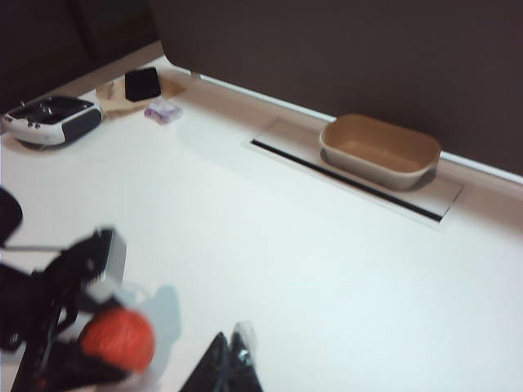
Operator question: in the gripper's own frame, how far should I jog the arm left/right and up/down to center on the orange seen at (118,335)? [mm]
Left by 137mm; down by 222mm
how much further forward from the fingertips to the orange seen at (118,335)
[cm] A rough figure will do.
17cm
